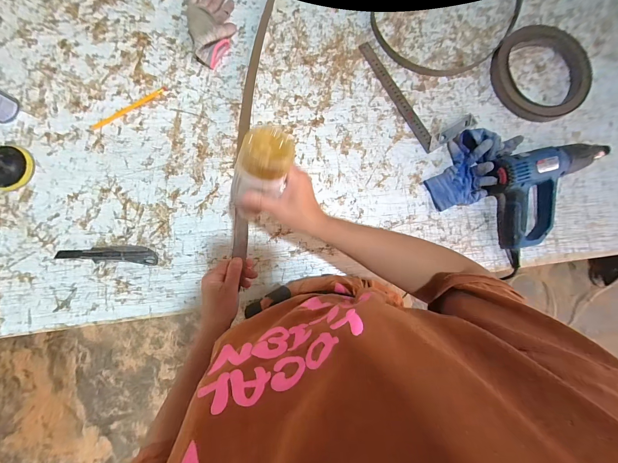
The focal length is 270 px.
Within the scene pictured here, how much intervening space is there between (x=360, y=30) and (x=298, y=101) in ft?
0.75

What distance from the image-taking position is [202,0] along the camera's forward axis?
603 millimetres

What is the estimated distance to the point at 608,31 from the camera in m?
0.66

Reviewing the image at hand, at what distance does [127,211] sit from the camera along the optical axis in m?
0.54

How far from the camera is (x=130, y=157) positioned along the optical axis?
0.56m

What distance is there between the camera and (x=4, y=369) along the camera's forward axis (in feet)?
3.63

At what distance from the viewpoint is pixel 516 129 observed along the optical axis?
0.61 metres

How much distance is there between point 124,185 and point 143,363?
94.3 cm

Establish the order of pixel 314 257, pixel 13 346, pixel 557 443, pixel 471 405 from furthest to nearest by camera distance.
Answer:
pixel 13 346, pixel 314 257, pixel 471 405, pixel 557 443

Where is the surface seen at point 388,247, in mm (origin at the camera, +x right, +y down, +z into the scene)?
(111, 22, 382)

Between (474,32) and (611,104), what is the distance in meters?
0.34

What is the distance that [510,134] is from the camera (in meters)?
0.61

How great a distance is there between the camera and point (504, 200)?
1.880 feet

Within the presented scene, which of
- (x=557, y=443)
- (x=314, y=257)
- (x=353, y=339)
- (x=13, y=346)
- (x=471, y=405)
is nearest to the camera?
(x=557, y=443)

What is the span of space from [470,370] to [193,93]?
66.3 centimetres

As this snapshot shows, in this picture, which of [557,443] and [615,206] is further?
[615,206]

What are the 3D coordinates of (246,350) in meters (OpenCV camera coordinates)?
(-0.067, 0.126, 0.291)

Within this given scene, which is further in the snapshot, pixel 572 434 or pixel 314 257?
pixel 314 257

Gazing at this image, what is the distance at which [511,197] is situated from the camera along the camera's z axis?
1.842ft

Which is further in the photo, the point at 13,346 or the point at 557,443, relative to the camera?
the point at 13,346

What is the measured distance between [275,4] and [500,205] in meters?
0.67

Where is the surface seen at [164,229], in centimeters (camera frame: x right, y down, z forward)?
(-28.7, -0.5, 54.5)

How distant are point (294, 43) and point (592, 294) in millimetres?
1256
